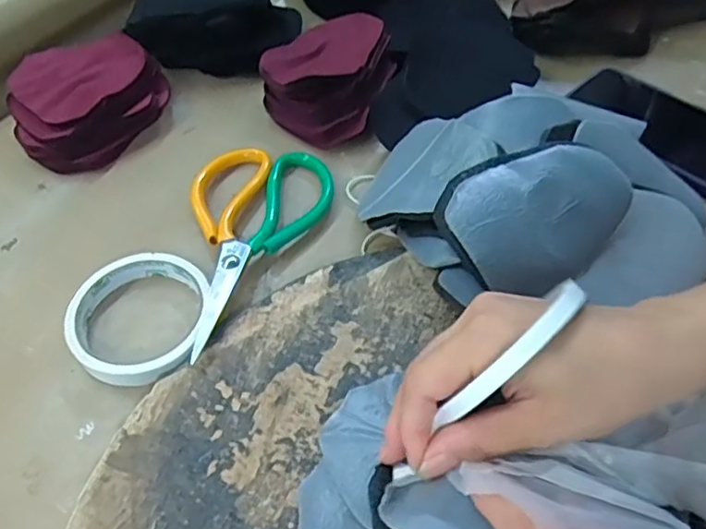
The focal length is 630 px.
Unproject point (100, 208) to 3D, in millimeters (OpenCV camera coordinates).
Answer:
(-186, -42, 462)

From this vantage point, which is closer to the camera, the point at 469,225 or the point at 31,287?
the point at 469,225

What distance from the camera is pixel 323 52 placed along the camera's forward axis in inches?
19.61

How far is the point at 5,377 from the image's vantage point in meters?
0.38

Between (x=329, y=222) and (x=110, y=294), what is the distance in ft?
0.51

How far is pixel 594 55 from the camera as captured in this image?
1.795 ft

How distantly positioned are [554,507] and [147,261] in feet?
0.94

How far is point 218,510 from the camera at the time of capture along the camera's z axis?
0.32 m

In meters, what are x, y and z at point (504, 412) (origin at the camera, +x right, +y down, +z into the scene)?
(0.064, 0.063, 0.271)

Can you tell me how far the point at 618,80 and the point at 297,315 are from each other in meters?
0.33

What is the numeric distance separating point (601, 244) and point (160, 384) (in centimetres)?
27.1

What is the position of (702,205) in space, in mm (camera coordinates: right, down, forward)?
(233, -40, 425)

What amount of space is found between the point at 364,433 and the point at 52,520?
17.0 centimetres

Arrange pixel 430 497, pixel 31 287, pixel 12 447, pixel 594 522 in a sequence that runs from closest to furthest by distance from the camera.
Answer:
pixel 594 522 → pixel 430 497 → pixel 12 447 → pixel 31 287

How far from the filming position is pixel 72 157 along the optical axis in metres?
0.47

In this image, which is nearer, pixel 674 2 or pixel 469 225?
pixel 469 225

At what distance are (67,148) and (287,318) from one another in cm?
22.6

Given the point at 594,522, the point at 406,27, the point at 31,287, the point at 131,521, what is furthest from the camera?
the point at 406,27

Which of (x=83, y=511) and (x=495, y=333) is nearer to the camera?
(x=495, y=333)

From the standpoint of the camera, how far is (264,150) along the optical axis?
49.0 centimetres

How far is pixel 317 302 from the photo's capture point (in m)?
0.39

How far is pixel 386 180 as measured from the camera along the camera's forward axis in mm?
436

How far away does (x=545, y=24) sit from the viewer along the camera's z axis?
53.0 cm
